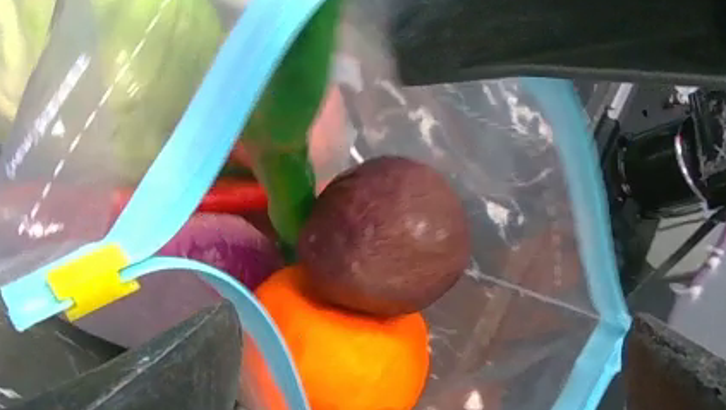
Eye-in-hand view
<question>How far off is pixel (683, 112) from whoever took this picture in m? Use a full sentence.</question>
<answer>The image puts pixel (683, 112) at a depth of 0.508 metres.</answer>
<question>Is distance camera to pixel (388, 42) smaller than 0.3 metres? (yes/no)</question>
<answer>Yes</answer>
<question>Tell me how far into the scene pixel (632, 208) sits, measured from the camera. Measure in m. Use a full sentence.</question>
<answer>The image puts pixel (632, 208) at a depth of 0.536 metres.</answer>
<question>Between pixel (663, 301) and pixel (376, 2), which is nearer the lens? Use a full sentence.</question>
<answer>In the depth comparison of pixel (376, 2) and pixel (663, 301), the closer one is pixel (376, 2).</answer>
